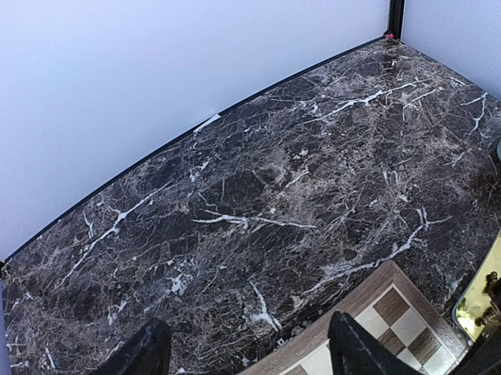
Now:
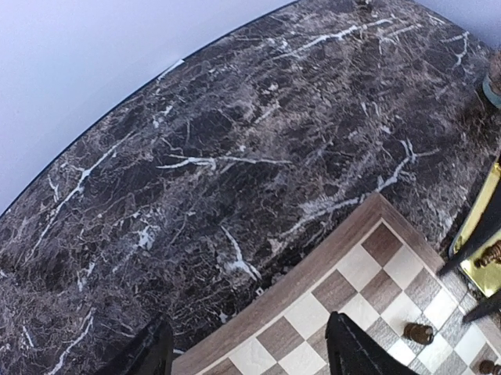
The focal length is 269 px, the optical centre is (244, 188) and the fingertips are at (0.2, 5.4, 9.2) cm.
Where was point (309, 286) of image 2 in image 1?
[324, 340]
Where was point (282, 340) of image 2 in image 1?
out of view
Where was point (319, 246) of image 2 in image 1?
[336, 306]
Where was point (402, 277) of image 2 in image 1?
[407, 335]
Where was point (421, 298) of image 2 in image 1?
[422, 354]
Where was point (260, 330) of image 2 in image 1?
out of view
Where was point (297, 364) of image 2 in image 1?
out of view
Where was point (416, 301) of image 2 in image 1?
[417, 356]
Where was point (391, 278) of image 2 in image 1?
[397, 336]
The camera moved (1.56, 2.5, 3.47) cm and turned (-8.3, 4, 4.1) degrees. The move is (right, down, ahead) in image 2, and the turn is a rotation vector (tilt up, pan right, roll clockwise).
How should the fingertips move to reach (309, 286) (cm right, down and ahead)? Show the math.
In image 1: (324, 340)
Lens distortion: too large to triangulate
Depth ≈ 21.5 cm
Right of the camera ≈ 5.6 cm
Down from the camera ≈ 8.4 cm
From the fingertips = (right, down, depth) - fingertips = (5.6, 8.4, 21.5) - (0.2, 5.4, 9.2) = (5.4, 3.0, 12.3) cm
Between the fingers? no
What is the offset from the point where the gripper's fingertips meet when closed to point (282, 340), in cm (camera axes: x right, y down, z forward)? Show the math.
In image 1: out of view, so can't triangulate
Depth ≈ 20.1 cm
Right of the camera ≈ 3.3 cm
Down from the camera ≈ 12.8 cm
From the fingertips = (right, down, depth) - fingertips = (3.3, 12.8, 20.1) - (0.2, 5.4, 9.2) = (3.1, 7.4, 10.9) cm
Between the fingers? no
